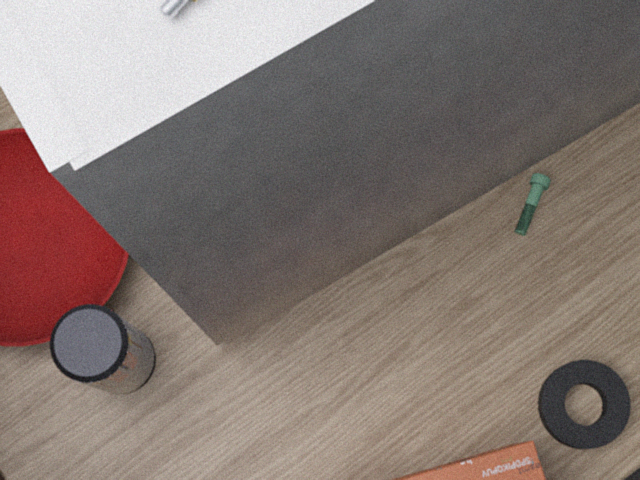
Operator: Give me the range from the camera to the can at column 102, row 350. Measure in cm.
Robot: 81.0
Operator: Looking at this photo, is point column 359, row 274 farther from the camera than point column 123, row 369? Reply YES or NO.
Robot: YES
Operator: Depth to the bolt at column 532, row 202, please. Measure in cm.
Robot: 94.9
Operator: Between point column 494, row 197 and point column 101, row 132, which is at greater depth?
Robot: point column 494, row 197
Operator: Distance of point column 124, row 266 relative to the can at column 102, row 350 in cm?
Robot: 11.9
Operator: Depth estimate for point column 124, row 266, please. Measure in cm.
Robot: 91.6
Operator: What distance separates point column 410, row 208 from the camera in cm?
Robot: 83.1
Operator: What is the depth value of point column 304, row 250 in cm?
Robot: 75.6
